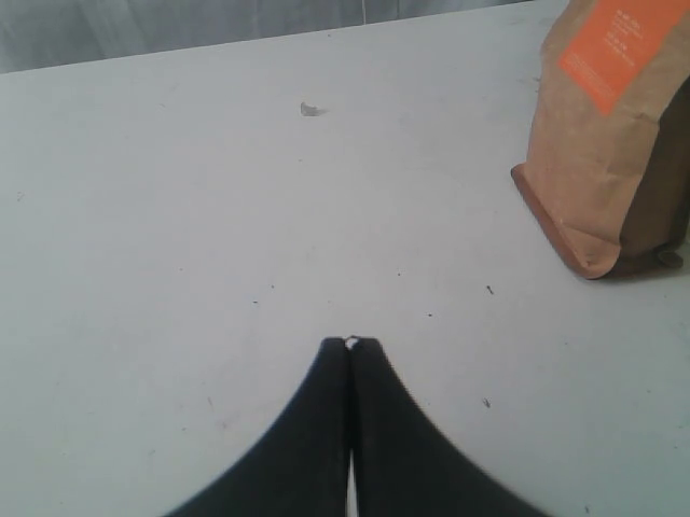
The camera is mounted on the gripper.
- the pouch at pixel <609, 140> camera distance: 274 mm.
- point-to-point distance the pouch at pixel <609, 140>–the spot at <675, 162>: 32 mm.
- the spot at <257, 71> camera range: 606 mm.
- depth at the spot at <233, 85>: 581 mm.
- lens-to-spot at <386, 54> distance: 605 mm.
